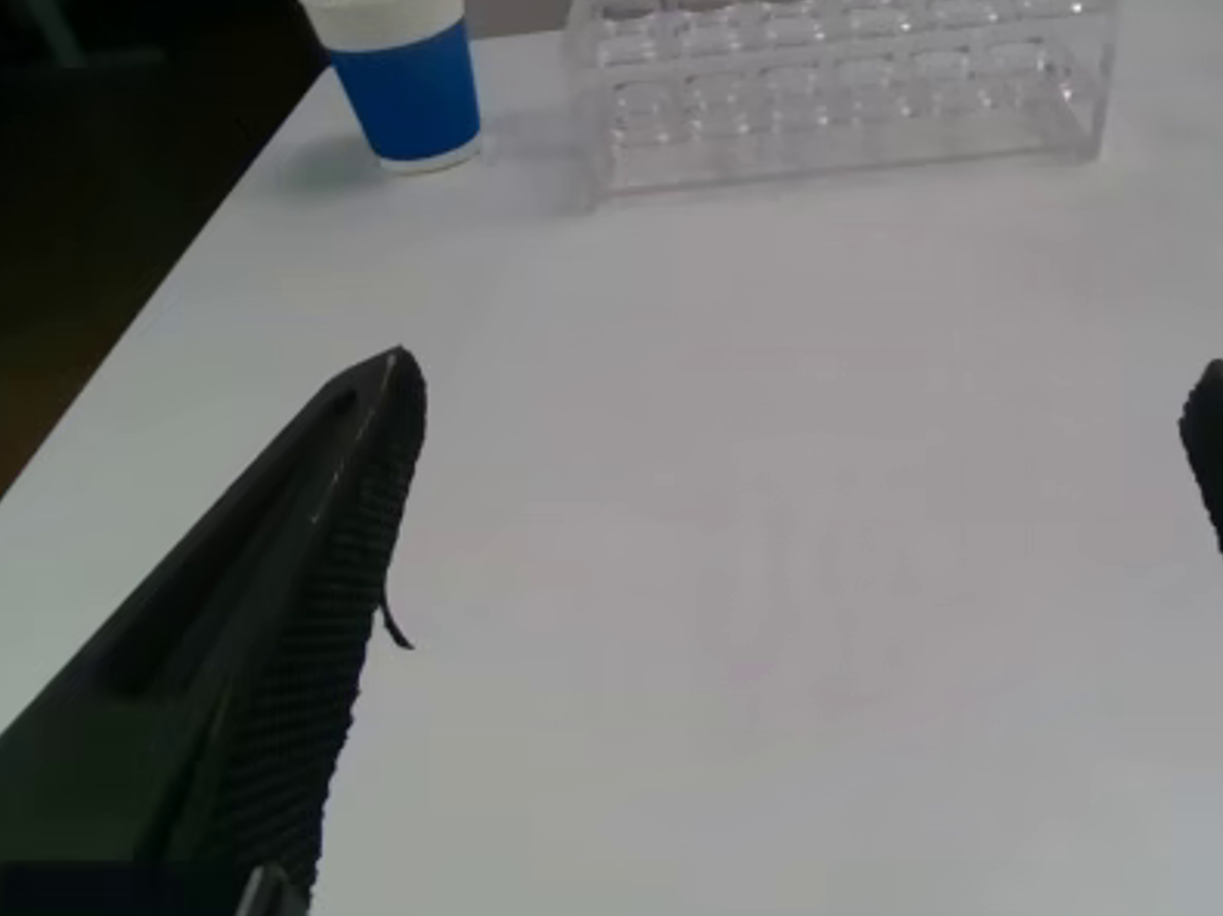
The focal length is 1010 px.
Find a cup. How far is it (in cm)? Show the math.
Location: (394, 35)
Opposite edges: (339, 72), (468, 55)
Span in pixels = √((468 - 339)² + (72 - 55)²) = 130 px
Real span ≈ 6.2 cm
Distance = focal length × real span / span in pixels = 1010 × 6.2 / 130 = 48.2 cm
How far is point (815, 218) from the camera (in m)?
0.441
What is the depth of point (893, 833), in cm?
23.2
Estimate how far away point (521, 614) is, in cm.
29.2
